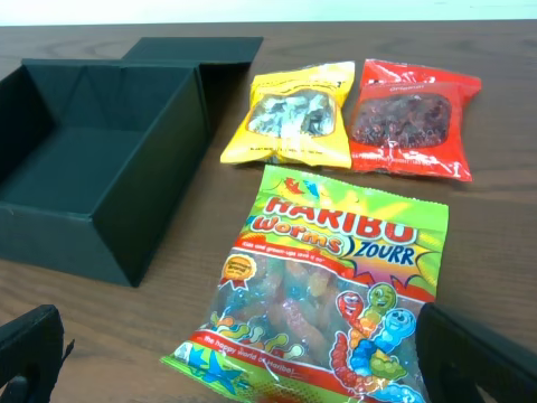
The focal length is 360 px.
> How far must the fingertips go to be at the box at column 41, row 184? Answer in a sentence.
The box at column 41, row 184 is located 0.327 metres from the end effector's fingertips.
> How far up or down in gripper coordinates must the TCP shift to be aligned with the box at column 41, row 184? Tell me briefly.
Move the gripper 0.063 metres down.
